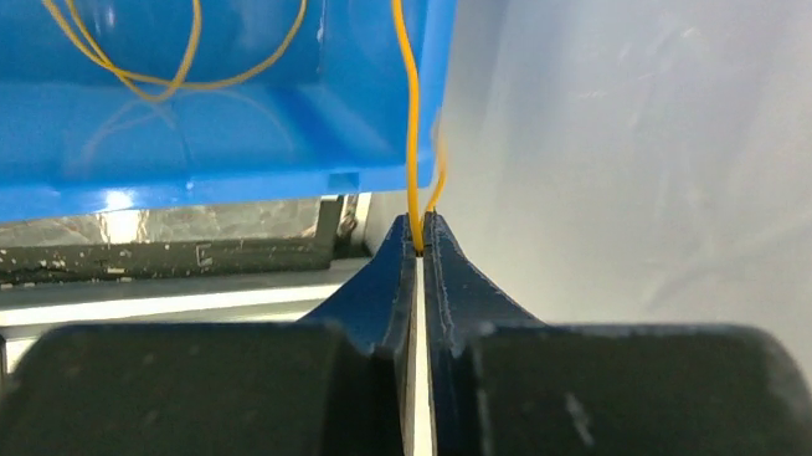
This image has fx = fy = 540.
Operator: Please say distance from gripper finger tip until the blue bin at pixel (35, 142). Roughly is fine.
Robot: 0.14 m
